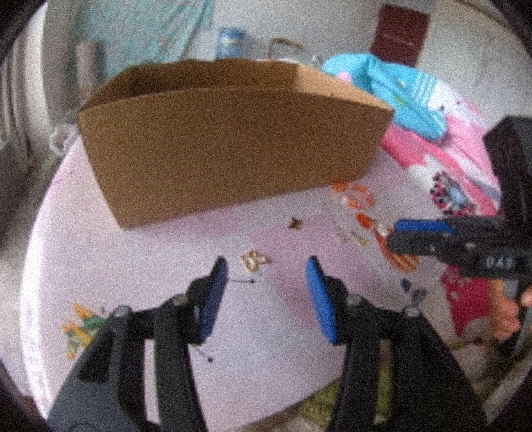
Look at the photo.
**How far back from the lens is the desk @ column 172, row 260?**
The depth is 143 mm.

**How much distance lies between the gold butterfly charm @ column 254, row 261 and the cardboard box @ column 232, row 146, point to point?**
About 89 mm, straight-line.

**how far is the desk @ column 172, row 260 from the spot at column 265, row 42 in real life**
2286 mm or so.

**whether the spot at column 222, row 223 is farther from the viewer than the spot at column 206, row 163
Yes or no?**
yes

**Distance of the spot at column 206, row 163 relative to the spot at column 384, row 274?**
My estimate is 185 mm.

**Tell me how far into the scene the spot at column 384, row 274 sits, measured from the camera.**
165 mm, roughly.

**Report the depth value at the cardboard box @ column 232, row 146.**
The camera is 140 mm from the cardboard box @ column 232, row 146.

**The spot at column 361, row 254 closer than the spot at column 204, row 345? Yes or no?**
no

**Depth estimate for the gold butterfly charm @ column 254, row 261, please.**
157 mm, roughly.

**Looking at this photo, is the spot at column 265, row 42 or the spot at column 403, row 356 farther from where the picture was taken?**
The spot at column 265, row 42 is deeper.

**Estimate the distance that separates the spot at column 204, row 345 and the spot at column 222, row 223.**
Straight line: 103 mm.

